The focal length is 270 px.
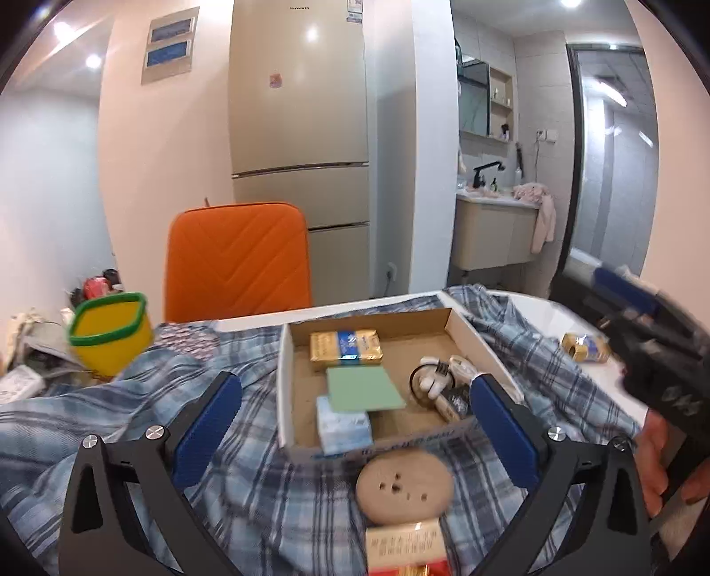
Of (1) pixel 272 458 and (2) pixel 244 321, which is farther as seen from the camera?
(2) pixel 244 321

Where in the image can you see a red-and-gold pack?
(404,550)

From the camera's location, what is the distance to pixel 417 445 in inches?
8.85

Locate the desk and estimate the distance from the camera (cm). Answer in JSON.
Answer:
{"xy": [546, 315], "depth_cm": 44.1}

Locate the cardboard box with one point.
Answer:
(286, 390)

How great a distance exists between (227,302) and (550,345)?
23.15 inches

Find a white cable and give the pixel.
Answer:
(443,381)

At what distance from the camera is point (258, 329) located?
1.327 feet

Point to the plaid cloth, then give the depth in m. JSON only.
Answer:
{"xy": [249, 479], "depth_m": 0.192}

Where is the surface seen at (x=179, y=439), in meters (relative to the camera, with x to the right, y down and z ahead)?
(-0.052, 0.043, 0.060)

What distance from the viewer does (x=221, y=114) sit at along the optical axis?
107.8 cm

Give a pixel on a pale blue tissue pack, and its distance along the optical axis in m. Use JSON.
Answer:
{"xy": [344, 426], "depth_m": 0.207}

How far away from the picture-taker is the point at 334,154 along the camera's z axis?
923mm

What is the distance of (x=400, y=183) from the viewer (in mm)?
1277

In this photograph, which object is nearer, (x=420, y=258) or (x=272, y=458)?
(x=272, y=458)

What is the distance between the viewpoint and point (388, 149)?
1308 millimetres

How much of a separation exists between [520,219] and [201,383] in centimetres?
174.9

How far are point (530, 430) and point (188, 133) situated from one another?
5.389 ft

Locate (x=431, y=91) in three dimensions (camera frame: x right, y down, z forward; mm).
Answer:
(356, -931, 951)

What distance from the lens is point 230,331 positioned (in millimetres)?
394

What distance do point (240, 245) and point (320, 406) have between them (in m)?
0.37

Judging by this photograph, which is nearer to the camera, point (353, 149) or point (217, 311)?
point (217, 311)

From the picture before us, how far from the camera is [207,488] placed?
162 millimetres
